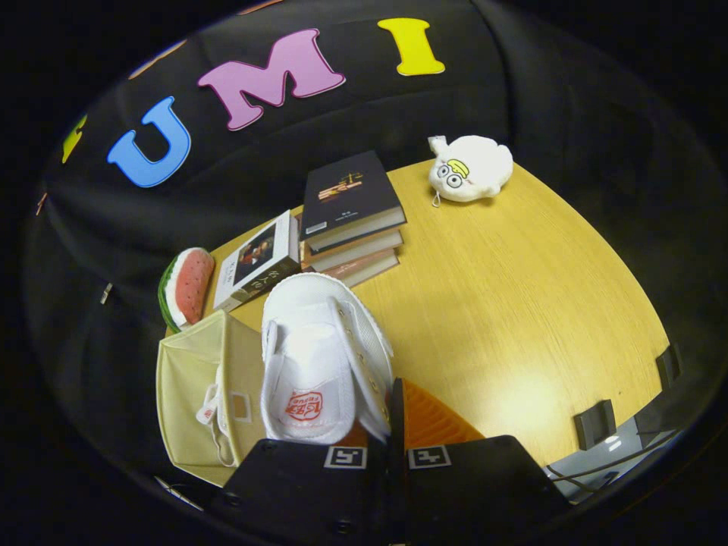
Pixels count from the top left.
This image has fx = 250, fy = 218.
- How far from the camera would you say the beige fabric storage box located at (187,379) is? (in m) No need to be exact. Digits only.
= 0.30
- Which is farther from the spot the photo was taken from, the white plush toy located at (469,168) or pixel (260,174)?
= pixel (260,174)
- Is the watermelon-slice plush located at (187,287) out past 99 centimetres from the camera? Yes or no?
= no
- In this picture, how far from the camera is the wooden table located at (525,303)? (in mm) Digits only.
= 300
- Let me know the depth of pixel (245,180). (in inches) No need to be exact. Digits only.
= 25
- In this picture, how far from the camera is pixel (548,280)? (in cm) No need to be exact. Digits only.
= 30
